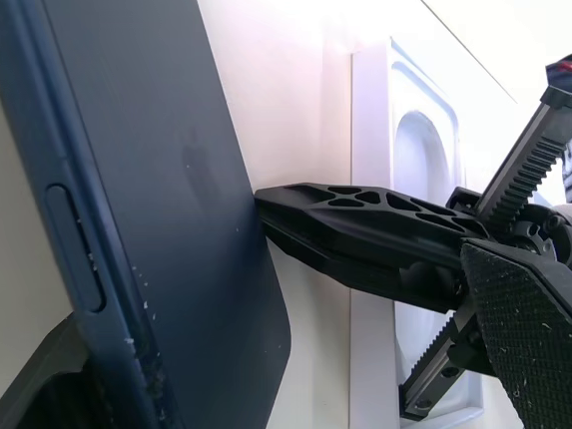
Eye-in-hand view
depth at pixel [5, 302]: 8.2 centimeters
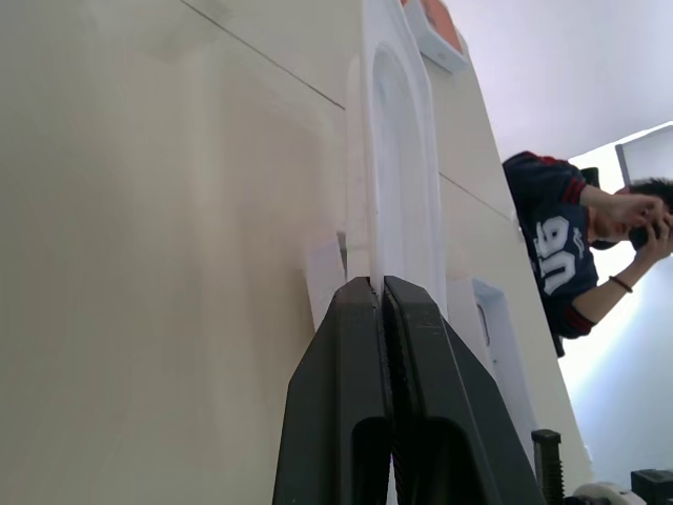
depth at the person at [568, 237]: 99.8 centimeters
